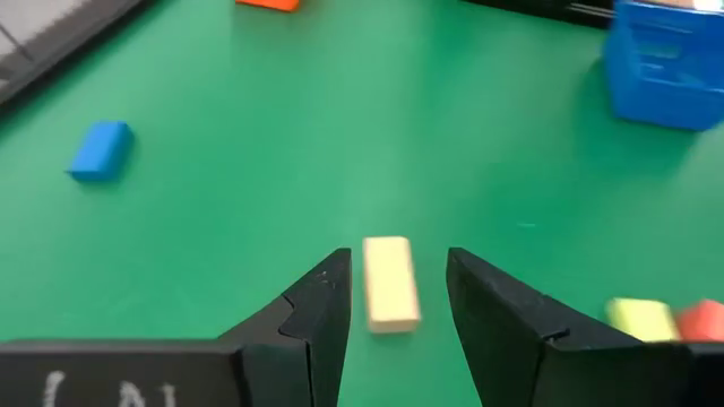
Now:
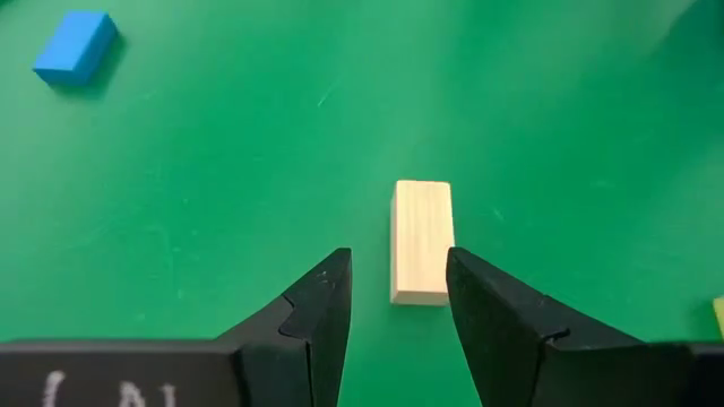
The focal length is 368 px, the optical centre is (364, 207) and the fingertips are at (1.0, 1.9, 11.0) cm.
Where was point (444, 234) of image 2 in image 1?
[406, 275]
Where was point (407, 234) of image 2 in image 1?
[377, 276]
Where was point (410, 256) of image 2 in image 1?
[381, 293]
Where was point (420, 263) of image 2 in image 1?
[390, 298]
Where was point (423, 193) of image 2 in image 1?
[387, 246]
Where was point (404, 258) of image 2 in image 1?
[377, 295]
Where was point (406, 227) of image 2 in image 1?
[376, 273]
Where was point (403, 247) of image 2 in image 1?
[376, 287]
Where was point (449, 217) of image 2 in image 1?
[409, 263]
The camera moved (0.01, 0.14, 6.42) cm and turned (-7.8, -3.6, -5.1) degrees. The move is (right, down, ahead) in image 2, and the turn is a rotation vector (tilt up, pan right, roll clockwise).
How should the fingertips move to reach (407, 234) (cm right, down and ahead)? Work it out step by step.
Same point in image 1: (377, 276)
Lens distortion: small
Corrected for the turn = (377, 276) rotated by (7.8, 3.6, 5.1) degrees = (396, 227)
Parallax in x = 396 - 407 = -11 px
Pixels from centre = 396 - 364 = 32 px
Depth = (focal length × move right - pixels from centre × move ahead) / parallax = (368 × 0.01 - 32 × 6.42) / (-11) = (3.68 - 205.44) / (-11) = -201.76 / (-11) = 18.3 cm
Right of the camera = (x - centre x) × depth / focal length = (407 - 364) × 18.3 / 368 = 2.1 cm
Down from the camera = (y - centre y) × depth / focal length = (234 - 207) × 18.3 / 368 = 1.3 cm
Offset = (right, down, depth) - fingertips = (2.1, 1.3, 18.3) - (1.0, 1.9, 11.0) = (1.1, -0.6, 7.3) cm
Between the fingers? no
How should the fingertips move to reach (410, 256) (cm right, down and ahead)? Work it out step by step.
Same point in image 1: (381, 293)
Lens distortion: small, but there's too little parallax to triangulate reliably
Estimated depth ≈ 17.4 cm
Right of the camera = (x - centre x) × depth / focal length = (410 - 364) × 17.4 / 368 = 2.2 cm
Down from the camera = (y - centre y) × depth / focal length = (256 - 207) × 17.4 / 368 = 2.3 cm
Offset = (right, down, depth) - fingertips = (2.2, 2.3, 17.4) - (1.0, 1.9, 11.0) = (1.2, 0.4, 6.4) cm
Between the fingers? no
